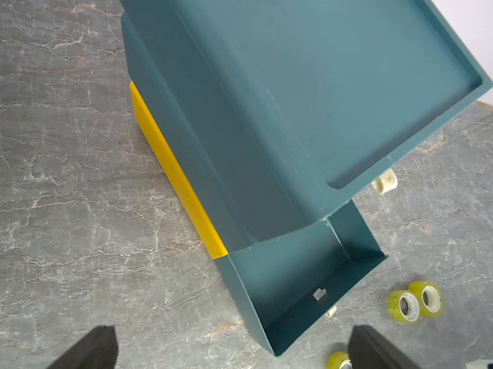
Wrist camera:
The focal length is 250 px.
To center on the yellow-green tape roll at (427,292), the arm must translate right.
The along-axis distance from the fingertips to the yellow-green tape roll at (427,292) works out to 8.5 inches.
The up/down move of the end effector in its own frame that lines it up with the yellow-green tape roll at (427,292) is 8.1 inches down.
